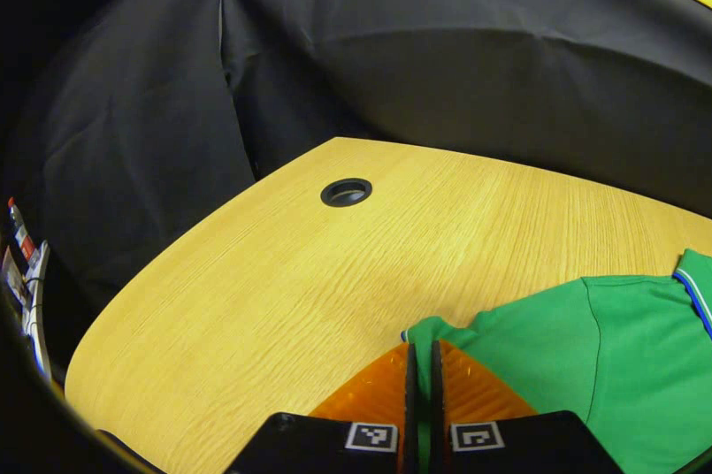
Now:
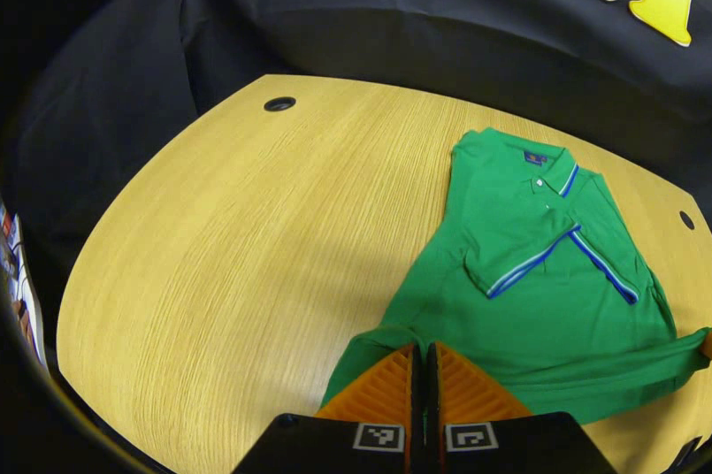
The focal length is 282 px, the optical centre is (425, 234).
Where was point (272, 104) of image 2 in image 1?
[340, 191]
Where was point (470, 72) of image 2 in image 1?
[641, 143]
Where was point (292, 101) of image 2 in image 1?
[368, 187]
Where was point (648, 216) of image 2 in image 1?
out of view
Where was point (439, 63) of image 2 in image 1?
[595, 126]
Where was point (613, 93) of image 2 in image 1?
out of view
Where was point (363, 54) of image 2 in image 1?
[477, 109]
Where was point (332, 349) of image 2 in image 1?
out of view
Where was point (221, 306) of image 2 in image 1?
out of view
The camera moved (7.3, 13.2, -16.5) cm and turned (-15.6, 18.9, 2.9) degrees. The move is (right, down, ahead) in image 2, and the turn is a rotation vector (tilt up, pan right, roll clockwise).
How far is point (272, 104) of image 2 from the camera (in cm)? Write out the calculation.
In image 1: (340, 191)
Lens distortion: too large to triangulate
Depth ≈ 37.8 cm
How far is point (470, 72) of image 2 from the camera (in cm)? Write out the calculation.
In image 1: (641, 143)
Lens distortion: too large to triangulate
Depth ≈ 42.3 cm
